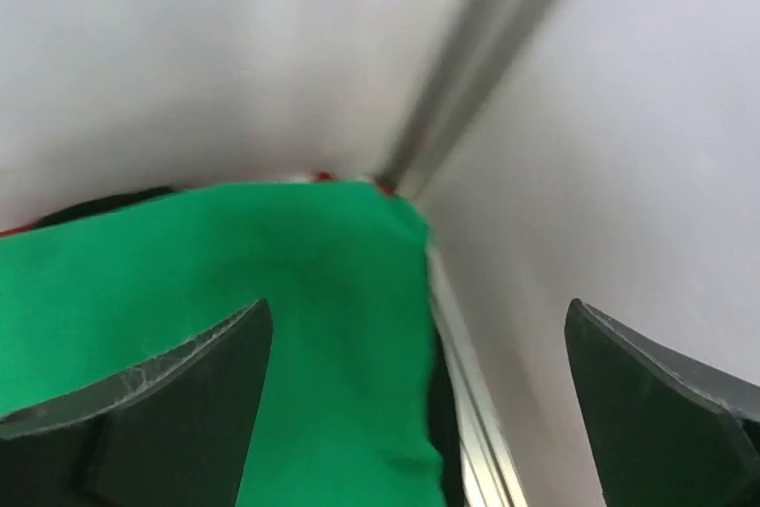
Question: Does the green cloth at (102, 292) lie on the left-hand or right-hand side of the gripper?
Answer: Left

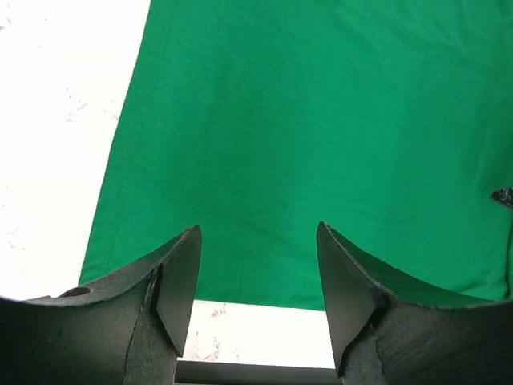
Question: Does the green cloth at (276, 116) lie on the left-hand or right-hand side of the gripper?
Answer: Right

